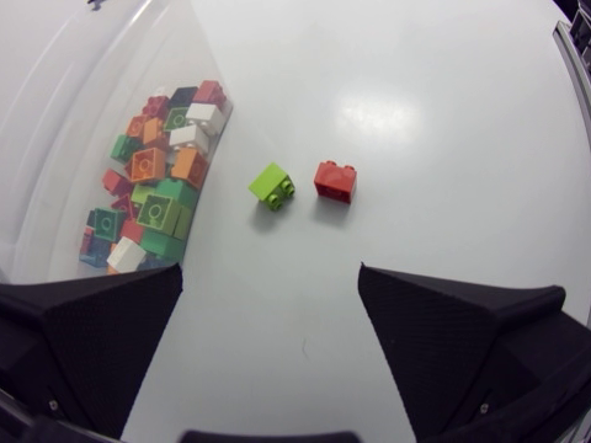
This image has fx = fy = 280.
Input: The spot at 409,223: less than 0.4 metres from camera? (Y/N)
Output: Y
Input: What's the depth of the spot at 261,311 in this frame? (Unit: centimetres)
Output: 23.8 centimetres
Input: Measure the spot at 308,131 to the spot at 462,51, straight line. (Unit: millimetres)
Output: 240 millimetres
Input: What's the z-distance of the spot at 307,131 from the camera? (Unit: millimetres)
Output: 273 millimetres
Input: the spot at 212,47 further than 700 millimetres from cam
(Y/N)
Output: N
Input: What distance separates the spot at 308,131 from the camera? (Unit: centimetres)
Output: 27.3 centimetres
